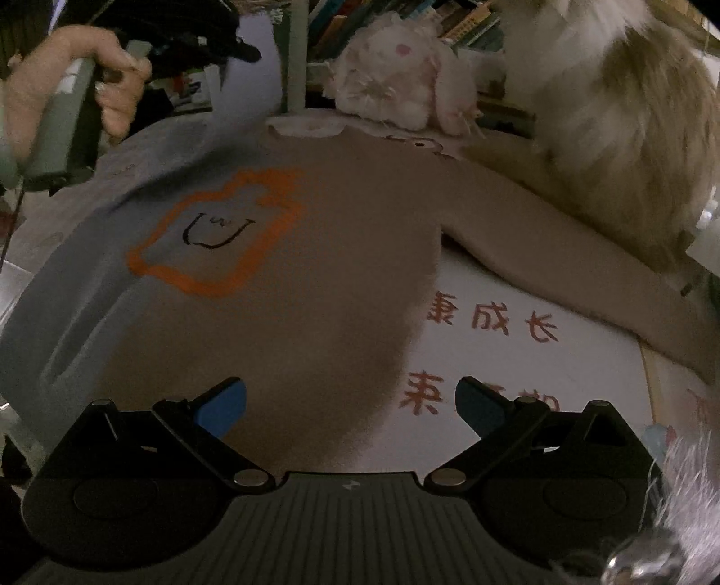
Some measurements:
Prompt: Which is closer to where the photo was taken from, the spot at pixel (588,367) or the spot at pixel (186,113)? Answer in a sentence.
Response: The closer one is the spot at pixel (588,367).

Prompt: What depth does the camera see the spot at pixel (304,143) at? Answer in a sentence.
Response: I'd say 38.3 cm.

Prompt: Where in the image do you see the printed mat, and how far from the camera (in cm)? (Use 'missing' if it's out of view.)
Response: (518,360), 18.8 cm

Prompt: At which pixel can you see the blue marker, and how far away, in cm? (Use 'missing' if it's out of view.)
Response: missing

